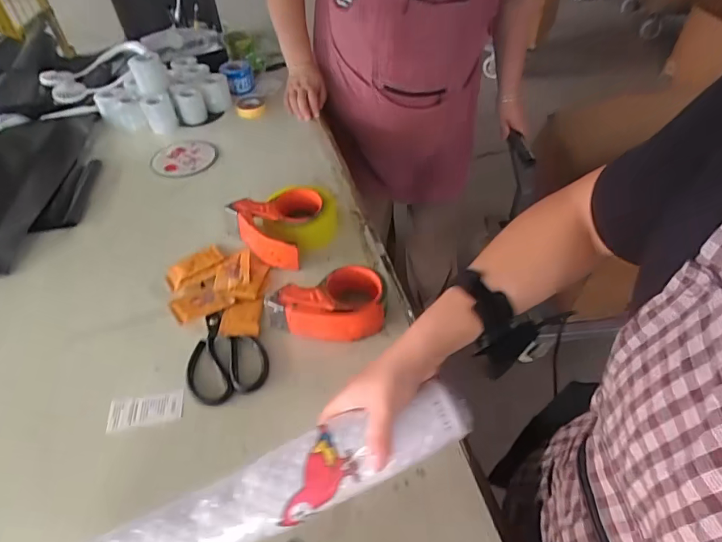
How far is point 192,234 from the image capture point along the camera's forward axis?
32.02 inches

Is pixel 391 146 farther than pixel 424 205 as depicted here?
No

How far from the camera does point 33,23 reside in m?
2.19

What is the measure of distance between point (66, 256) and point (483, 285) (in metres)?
0.70

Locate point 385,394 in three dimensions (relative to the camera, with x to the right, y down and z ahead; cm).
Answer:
(2.2, 11.1, 40.8)

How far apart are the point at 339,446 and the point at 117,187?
71.2cm

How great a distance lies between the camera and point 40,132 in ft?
3.47

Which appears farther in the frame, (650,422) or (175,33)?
(175,33)

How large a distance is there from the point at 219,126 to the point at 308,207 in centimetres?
40.4

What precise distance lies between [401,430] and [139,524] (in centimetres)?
24.8

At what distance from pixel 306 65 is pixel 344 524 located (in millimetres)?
972

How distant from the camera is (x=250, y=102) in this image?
1127 mm

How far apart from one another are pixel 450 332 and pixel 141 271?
55.3cm

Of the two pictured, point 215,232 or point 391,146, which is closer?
point 215,232

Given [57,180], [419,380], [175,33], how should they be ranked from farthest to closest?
[175,33], [57,180], [419,380]

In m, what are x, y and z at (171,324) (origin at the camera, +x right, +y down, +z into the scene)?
(-0.271, 0.077, 0.652)

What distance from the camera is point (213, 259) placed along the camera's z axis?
73.7 cm

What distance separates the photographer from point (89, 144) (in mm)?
1065

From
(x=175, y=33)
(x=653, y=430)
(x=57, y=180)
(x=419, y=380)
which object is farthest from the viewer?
(x=175, y=33)

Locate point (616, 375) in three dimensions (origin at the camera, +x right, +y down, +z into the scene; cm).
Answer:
(17.1, 7.0, 30.6)

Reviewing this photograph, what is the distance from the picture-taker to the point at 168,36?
1318 millimetres

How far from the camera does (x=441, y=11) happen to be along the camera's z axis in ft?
2.80

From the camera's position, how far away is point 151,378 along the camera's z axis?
598mm
